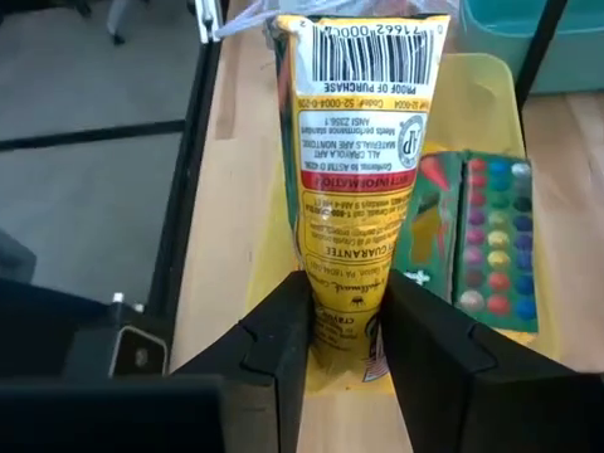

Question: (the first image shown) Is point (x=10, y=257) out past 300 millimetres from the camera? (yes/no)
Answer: yes

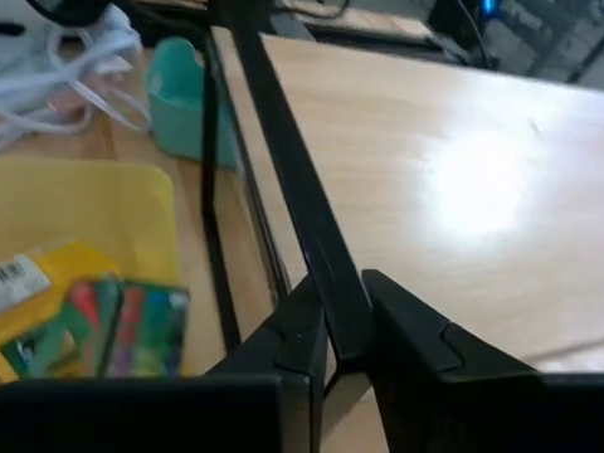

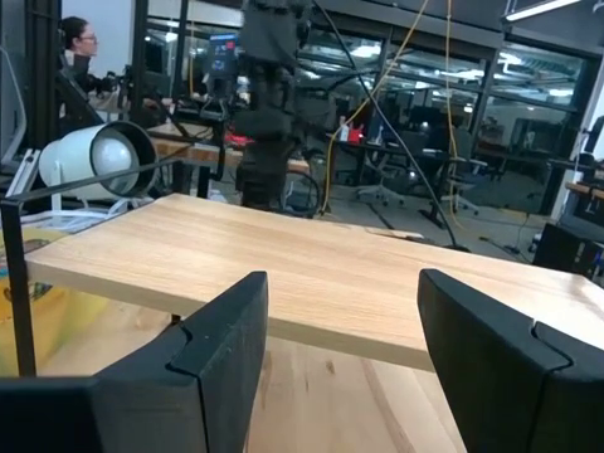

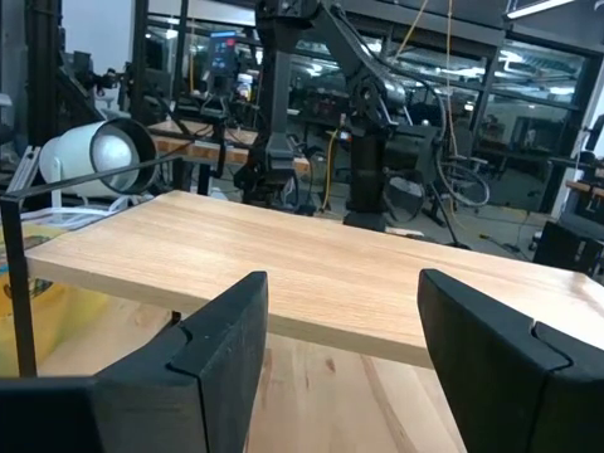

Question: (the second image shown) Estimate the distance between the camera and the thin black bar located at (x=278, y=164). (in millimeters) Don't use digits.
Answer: one hundred twelve millimetres

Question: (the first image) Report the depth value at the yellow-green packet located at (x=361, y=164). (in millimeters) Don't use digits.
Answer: seventy-seven millimetres

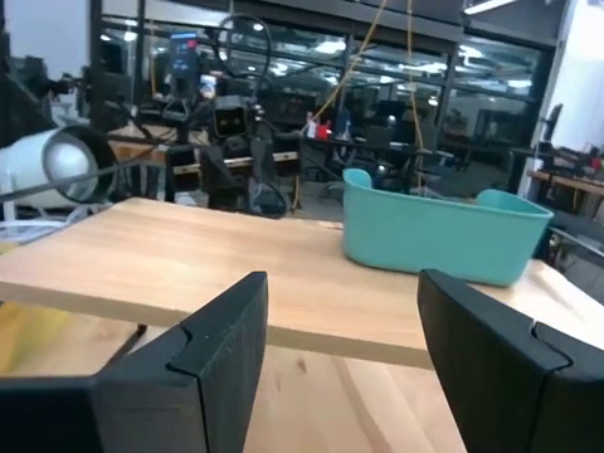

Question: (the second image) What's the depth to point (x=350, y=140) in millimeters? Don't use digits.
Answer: one hundred ninety-two millimetres

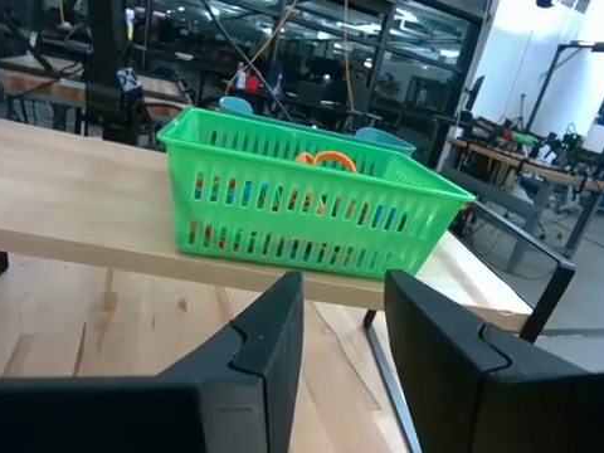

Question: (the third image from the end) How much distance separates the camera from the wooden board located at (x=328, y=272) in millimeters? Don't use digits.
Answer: two hundred eighty-five millimetres

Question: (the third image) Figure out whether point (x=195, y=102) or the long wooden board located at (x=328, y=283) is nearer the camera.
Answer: the long wooden board located at (x=328, y=283)

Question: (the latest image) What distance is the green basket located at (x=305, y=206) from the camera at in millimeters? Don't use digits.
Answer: one hundred ninety-eight millimetres

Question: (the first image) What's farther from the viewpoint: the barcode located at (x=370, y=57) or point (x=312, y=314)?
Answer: point (x=312, y=314)

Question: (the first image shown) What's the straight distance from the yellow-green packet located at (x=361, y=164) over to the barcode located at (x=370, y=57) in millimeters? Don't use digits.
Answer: nineteen millimetres

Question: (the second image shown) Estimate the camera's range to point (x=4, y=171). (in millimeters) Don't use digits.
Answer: two hundred thirty millimetres

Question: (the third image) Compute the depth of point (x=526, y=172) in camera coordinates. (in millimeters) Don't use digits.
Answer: four thousand two hundred ninety-two millimetres

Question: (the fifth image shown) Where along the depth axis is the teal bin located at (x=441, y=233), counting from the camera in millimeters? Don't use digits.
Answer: two hundred ninety-six millimetres

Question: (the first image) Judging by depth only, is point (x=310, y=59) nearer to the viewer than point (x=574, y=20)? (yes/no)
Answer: yes

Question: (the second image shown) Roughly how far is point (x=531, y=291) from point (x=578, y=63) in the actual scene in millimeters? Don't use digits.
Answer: three thousand eight hundred thirty-three millimetres

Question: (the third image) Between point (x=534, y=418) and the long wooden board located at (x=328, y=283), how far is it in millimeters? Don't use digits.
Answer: two hundred ten millimetres

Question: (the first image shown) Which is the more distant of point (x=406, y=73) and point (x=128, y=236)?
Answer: point (x=128, y=236)

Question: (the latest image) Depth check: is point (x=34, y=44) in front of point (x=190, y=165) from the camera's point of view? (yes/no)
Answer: no

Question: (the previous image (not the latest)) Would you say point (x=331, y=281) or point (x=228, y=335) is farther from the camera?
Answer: point (x=331, y=281)

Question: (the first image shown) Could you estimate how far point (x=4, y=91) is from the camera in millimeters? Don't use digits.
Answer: one thousand seven hundred thirty-six millimetres

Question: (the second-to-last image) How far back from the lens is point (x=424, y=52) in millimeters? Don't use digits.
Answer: four thousand three hundred four millimetres

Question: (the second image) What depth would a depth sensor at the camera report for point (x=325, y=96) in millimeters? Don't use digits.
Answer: two hundred nine millimetres

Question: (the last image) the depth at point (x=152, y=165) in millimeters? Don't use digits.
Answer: three hundred thirty-nine millimetres

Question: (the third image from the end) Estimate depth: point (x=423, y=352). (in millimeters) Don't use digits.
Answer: two hundred nine millimetres

